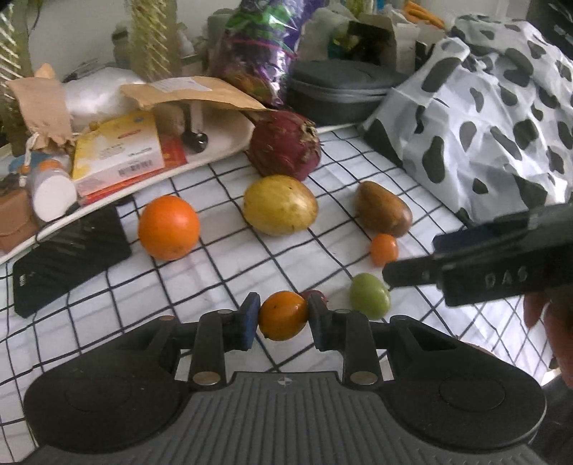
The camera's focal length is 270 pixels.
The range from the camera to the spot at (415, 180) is 12.4 inches.
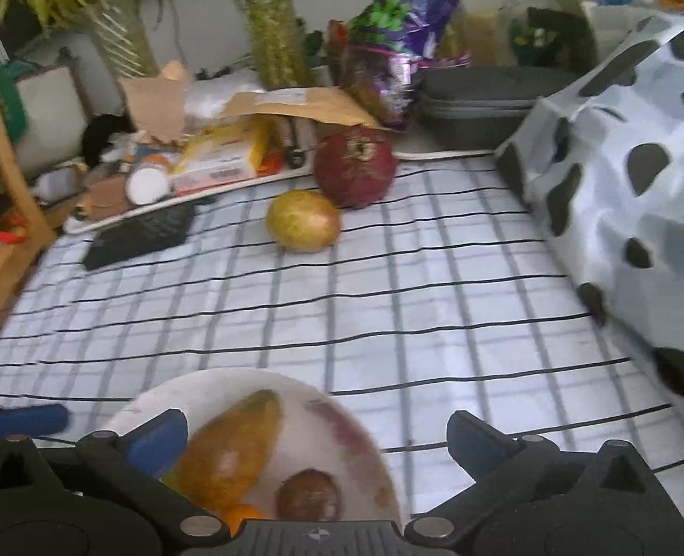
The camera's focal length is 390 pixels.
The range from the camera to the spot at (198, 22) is 33.6 inches.
